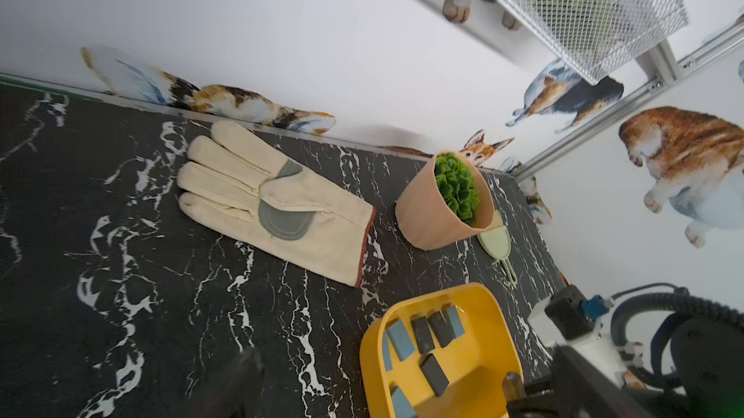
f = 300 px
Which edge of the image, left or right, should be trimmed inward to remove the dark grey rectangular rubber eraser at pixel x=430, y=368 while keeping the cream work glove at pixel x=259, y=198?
right
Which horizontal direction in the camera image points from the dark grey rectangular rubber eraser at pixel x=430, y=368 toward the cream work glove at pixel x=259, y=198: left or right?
left
